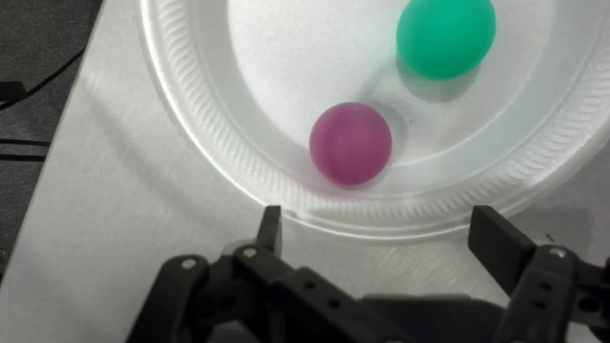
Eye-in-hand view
Distance of the white plate at pixel (223, 118) from the lens? (Unit: mm)
182 millimetres
Teleop here, how wide is the pink ball at pixel (351, 144) so I can set the jaws? (Unit: mm)
40 millimetres
How far apart are the green ball at pixel (446, 36) and the pink ball at pixel (351, 144) in real space, point to point? (Unit: mm)
59 millimetres
Depth of the green ball at pixel (446, 36) from the viewer? (Unit: mm)
143 millimetres
